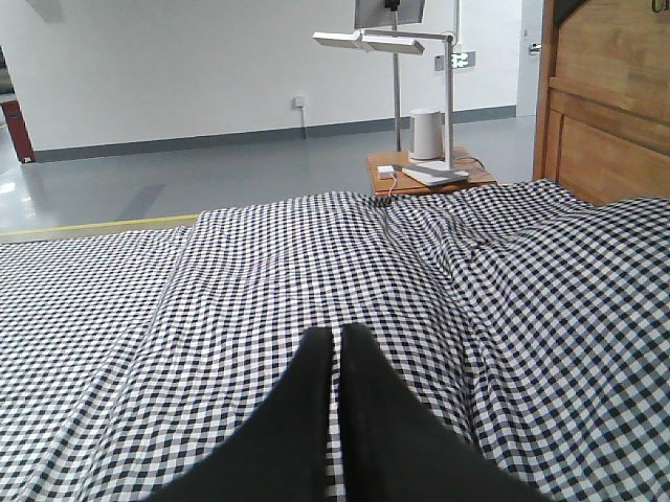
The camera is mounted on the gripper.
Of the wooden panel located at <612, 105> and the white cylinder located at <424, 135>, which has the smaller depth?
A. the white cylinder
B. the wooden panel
B. the wooden panel
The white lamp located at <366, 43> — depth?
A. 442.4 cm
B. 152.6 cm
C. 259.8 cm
B. 152.6 cm
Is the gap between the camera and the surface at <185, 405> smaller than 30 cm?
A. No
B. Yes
A. No
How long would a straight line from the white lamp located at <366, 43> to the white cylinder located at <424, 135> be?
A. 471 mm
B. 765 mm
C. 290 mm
A. 471 mm
